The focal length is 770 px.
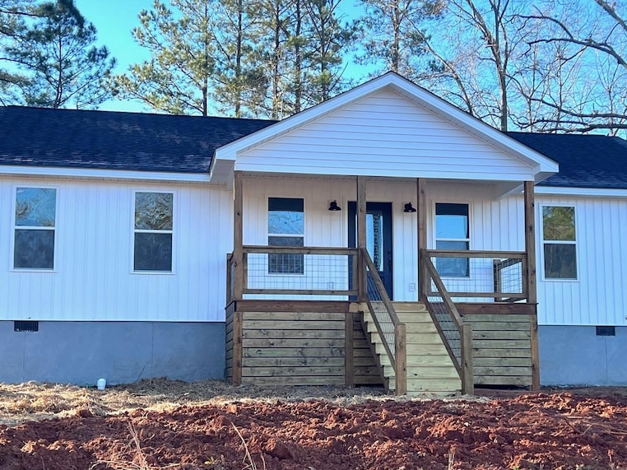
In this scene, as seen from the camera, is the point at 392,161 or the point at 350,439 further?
the point at 392,161

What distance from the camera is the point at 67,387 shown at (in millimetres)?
11513

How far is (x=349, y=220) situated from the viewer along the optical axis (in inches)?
540

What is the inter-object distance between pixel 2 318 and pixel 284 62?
1530cm

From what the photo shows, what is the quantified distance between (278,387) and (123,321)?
3104mm

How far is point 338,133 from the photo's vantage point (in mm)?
12021

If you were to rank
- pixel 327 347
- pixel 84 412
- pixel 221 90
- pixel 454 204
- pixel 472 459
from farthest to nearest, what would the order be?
pixel 221 90
pixel 454 204
pixel 327 347
pixel 84 412
pixel 472 459

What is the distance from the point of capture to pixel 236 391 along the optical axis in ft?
34.3

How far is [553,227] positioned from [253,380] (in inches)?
247

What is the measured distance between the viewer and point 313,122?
11942mm

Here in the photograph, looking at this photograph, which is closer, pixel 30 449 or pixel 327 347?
pixel 30 449

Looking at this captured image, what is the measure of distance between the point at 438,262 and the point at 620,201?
365cm

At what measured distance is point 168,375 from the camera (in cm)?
1267

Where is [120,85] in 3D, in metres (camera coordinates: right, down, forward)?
(-6.19, -4.81, 25.33)

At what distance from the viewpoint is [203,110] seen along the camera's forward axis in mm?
25372

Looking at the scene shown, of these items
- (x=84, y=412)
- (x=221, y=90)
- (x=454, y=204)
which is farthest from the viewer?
(x=221, y=90)

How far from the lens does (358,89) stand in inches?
474

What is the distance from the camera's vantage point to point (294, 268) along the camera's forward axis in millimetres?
13173

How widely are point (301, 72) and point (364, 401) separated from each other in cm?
1783

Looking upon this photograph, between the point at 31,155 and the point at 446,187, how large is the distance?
7.00 m

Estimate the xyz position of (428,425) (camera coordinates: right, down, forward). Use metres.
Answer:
(0.96, 1.58, 6.38)

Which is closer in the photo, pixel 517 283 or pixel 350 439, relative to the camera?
pixel 350 439

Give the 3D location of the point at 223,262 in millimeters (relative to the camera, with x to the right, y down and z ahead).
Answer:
(-1510, 457, 13086)
